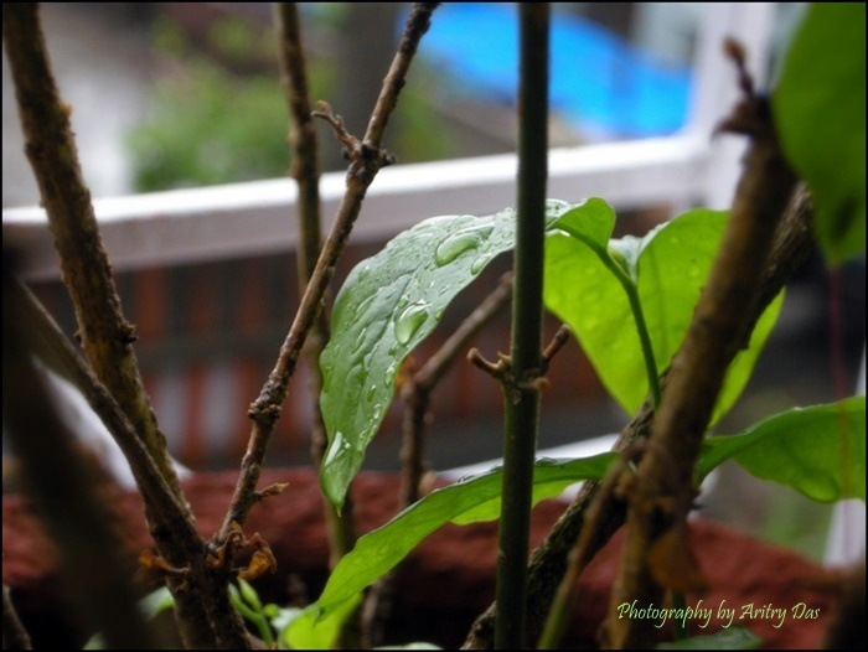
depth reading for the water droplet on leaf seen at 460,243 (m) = 0.334
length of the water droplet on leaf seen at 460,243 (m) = 0.014
